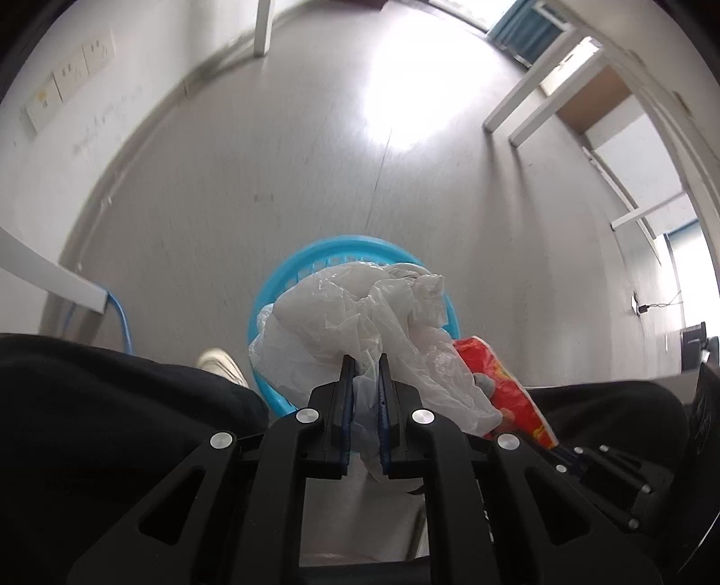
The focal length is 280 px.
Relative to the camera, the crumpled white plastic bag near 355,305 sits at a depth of 4.8 in.
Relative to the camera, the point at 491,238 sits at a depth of 29.6 in.
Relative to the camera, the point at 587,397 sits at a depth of 8.6 in.
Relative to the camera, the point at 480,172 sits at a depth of 32.4 in.
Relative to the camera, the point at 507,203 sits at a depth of 32.5 in.
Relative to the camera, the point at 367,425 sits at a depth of 3.9 in.
